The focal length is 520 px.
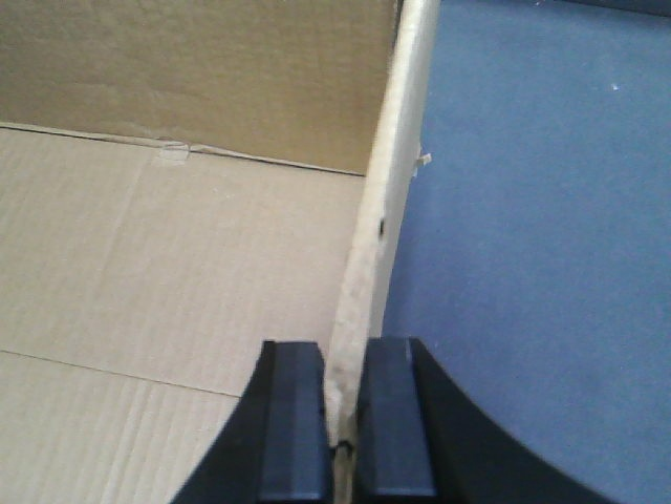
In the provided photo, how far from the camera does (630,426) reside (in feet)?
1.484

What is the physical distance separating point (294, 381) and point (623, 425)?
46.4cm

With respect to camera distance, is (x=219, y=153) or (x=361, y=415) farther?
(x=219, y=153)

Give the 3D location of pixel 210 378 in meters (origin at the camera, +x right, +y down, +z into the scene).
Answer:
(-0.070, 0.080, 0.289)

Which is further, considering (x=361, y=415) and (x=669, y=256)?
(x=669, y=256)

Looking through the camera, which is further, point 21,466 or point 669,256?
point 669,256

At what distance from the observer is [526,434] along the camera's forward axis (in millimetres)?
455

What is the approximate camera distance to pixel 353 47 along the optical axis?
245 millimetres

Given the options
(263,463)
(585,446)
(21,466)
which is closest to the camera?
(263,463)

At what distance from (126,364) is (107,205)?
106 millimetres

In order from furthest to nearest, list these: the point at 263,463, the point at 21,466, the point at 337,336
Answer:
the point at 21,466
the point at 337,336
the point at 263,463

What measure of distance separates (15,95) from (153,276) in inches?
5.73

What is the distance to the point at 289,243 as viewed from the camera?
32.5cm

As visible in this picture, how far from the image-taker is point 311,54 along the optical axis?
0.837 ft

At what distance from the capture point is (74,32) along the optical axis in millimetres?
272

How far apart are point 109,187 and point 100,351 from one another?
108 mm

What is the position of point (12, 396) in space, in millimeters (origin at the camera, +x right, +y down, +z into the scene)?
(-180, 91, 291)

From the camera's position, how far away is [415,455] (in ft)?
0.257

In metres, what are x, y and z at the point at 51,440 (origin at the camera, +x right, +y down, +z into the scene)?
(-0.152, 0.111, 0.281)

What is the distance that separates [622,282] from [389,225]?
0.482 meters

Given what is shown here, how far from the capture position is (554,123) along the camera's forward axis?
0.632 metres

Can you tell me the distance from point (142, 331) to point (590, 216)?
0.472 metres

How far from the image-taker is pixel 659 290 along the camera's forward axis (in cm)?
52.0
